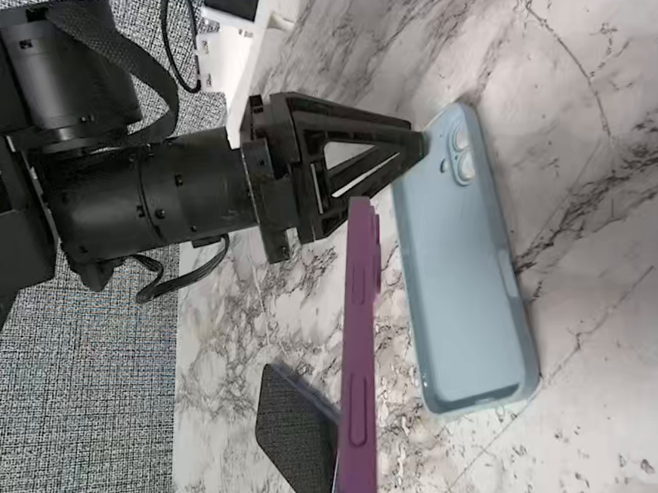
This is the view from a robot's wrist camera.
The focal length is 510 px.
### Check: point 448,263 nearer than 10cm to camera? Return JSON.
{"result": false}

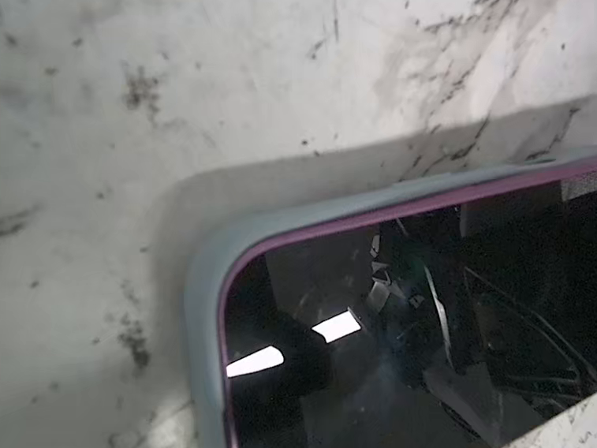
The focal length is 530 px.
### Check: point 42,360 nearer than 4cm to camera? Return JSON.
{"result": false}

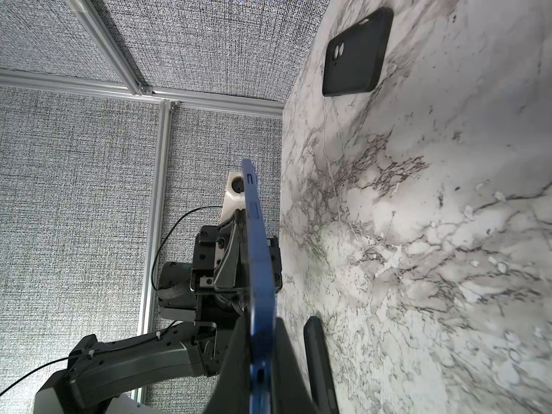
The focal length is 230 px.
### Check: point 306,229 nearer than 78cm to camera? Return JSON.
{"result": true}

